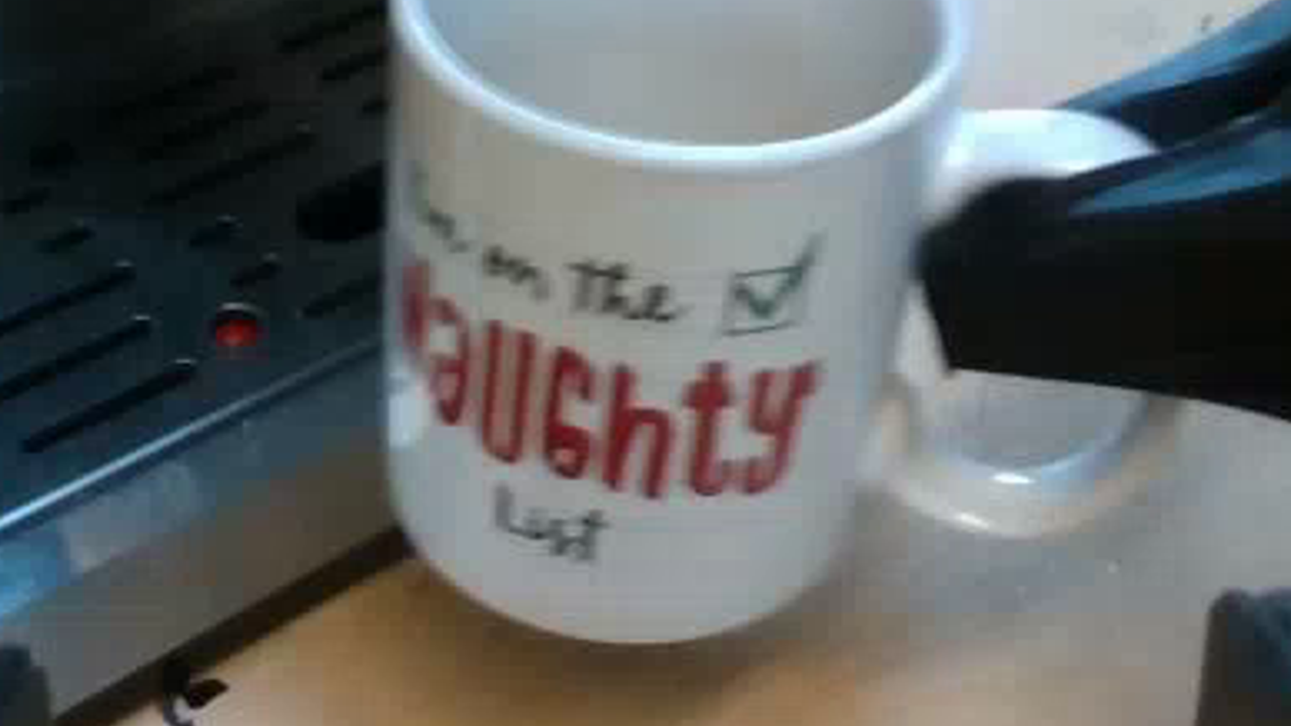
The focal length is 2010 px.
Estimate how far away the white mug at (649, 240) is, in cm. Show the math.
True size ~ 9.0 cm
Opposite edges: (397, 49), (877, 412)
Size in pixels = sqrt((877 - 397)**2 + (412 - 49)**2) = 602 px
Distance from the camera = focal length * true size / size in pixels = 2010 * 9.0 / 602 = 30.0 cm
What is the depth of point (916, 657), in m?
0.413
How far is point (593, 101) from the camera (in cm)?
33.2
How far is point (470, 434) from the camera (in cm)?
30.1
